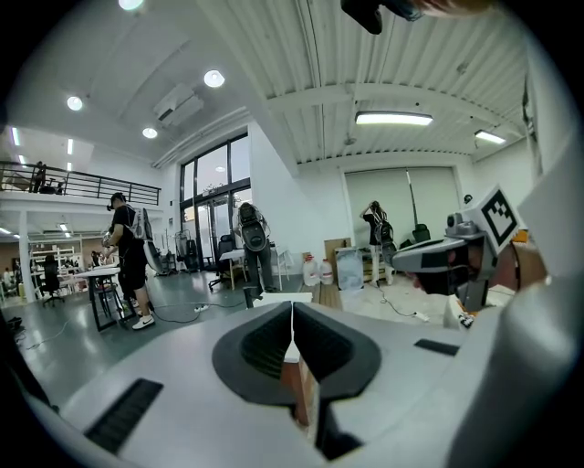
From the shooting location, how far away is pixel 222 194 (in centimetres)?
439.2

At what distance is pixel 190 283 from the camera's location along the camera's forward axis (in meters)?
3.14

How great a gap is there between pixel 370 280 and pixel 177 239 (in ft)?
21.27

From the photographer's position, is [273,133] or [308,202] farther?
[308,202]

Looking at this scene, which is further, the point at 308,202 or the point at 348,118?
the point at 308,202

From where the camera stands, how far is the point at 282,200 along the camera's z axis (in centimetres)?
353.9

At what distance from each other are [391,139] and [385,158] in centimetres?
70.0

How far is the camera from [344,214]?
324.9 centimetres

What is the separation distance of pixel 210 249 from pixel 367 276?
5.01m

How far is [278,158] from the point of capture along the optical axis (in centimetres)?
353.0

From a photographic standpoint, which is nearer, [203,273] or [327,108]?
[327,108]

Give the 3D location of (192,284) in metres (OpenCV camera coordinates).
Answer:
(-2.595, 1.347, 3.063)

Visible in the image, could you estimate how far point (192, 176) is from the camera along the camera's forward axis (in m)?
4.86

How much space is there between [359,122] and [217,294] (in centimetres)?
376.5

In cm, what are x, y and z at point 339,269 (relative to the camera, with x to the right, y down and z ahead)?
(100.7, 73.9, 273.2)

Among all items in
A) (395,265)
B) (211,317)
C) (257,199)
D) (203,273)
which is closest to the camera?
(395,265)

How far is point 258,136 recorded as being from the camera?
11.998 feet

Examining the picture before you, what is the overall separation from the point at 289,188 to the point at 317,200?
78.0 centimetres

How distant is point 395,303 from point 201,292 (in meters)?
3.68

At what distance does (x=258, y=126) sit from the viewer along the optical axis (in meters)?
3.66

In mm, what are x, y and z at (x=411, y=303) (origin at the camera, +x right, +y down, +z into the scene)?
(1888, 1102, 1611)

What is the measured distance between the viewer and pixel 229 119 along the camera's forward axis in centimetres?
362.5

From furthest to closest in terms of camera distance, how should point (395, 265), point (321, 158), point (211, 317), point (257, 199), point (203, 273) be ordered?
1. point (203, 273)
2. point (257, 199)
3. point (321, 158)
4. point (211, 317)
5. point (395, 265)
